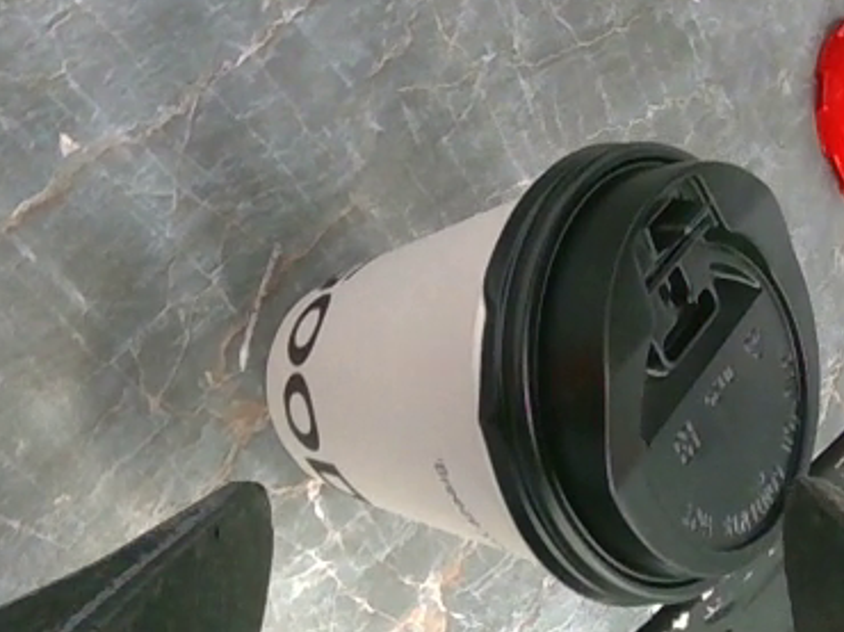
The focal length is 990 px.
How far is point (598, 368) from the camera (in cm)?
15.9
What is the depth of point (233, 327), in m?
0.254
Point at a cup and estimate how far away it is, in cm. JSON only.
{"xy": [544, 377], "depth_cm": 16.3}
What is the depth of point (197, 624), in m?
0.115
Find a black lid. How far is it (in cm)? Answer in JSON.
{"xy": [651, 320], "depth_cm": 17.1}
